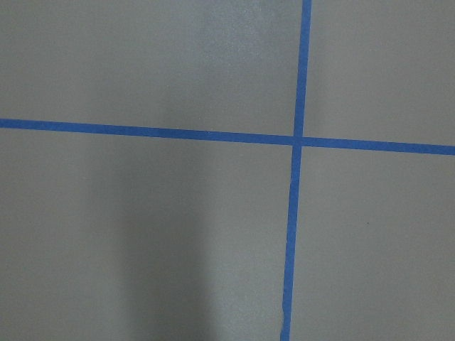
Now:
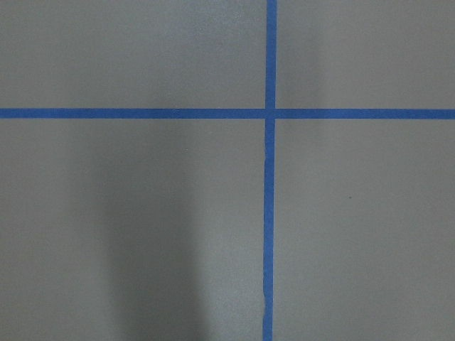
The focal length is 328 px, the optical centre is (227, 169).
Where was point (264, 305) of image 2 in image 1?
[282, 320]
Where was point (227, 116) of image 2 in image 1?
[257, 141]
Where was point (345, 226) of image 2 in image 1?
[362, 250]
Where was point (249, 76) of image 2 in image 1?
[281, 105]
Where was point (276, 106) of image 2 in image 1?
[304, 135]
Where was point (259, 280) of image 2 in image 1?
[278, 296]
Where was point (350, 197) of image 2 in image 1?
[368, 222]
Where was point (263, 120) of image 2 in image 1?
[290, 146]
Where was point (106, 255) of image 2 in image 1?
[137, 263]
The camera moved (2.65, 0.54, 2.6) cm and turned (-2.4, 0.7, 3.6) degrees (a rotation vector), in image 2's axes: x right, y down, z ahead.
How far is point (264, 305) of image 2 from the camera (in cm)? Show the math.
In image 1: (282, 320)
Lens distortion: small
Without the rotation = (282, 320) rotated by (2.4, -0.7, -3.6) degrees = (286, 300)
Parallax in x = 286 - 264 = 22 px
Pixels from centre = 286 - 227 = 59 px
Depth = (focal length * move right - pixels from centre * move ahead) / parallax = (328 * 2.65 - 59 * 2.6) / 22 = (869.2 - 153.4) / 22 = 715.8 / 22 = 32.5 cm
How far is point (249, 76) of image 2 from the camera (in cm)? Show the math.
In image 1: (281, 105)
Lens distortion: small
Without the rotation = (281, 105) rotated by (2.4, -0.7, -3.6) degrees = (273, 88)
Parallax in x = 273 - 249 = 24 px
Pixels from centre = 273 - 227 = 46 px
Depth = (focal length * move right - pixels from centre * move ahead) / parallax = (328 * 2.65 - 46 * 2.6) / 24 = (869.2 - 119.6) / 24 = 749.6 / 24 = 31.2 cm
